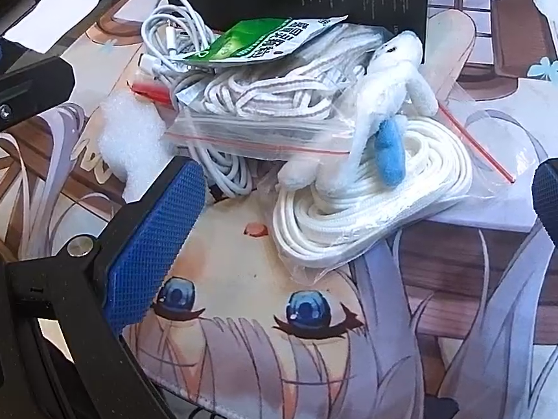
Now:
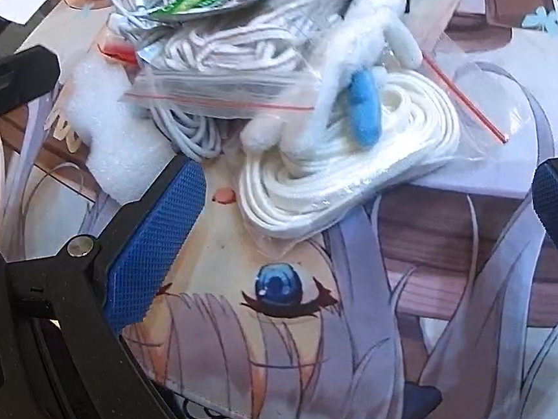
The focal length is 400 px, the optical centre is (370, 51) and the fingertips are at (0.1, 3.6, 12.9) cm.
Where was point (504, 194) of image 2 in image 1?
[512, 228]
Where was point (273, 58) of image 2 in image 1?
[309, 107]
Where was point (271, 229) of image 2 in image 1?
[304, 260]
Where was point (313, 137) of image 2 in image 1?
[346, 178]
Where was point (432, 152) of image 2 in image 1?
[448, 191]
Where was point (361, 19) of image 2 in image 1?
[386, 72]
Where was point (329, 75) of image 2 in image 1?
[361, 124]
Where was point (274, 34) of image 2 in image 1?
[310, 85]
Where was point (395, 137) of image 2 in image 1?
[415, 178]
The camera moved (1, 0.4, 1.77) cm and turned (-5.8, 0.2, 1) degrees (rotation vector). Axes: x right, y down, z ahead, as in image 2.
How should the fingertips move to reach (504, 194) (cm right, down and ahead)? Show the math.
Match in image 1: (512, 228)
Lens distortion: too large to triangulate
Depth ≈ 14.4 cm
Right of the camera ≈ 5.3 cm
Down from the camera ≈ 5.6 cm
Offset = (right, down, depth) - fingertips = (5.3, 5.6, 14.4) - (0.1, 3.6, 12.9) = (5.2, 2.0, 1.5) cm
Between the fingers? no
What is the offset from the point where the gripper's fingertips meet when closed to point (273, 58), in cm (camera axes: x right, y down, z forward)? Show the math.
Match in image 1: (309, 107)
Lens distortion: small
Without the rotation = (309, 107) rotated by (5.8, -0.2, -1) degrees = (309, 67)
Disparity in x = 309 - 273 = 36 px
Pixels from centre = 309 - 370 = -61 px
Depth = (focal length * move right - pixels from centre * move ahead) / disparity = (400 * 1 - (-61) * 1.77) / 36 = (400 - (-107.97)) / 36 = 507.97 / 36 = 14.1 cm
Right of the camera = (x - centre x) * depth / focal length = (273 - 370) * 14.1 / 400 = -3.4 cm
Down from the camera = (y - centre y) * depth / focal length = (58 - 51) * 14.1 / 400 = 0.2 cm
Offset = (right, down, depth) - fingertips = (-3.4, 0.2, 14.1) - (0.1, 3.6, 12.9) = (-3.5, -3.4, 1.2) cm
Between the fingers? no
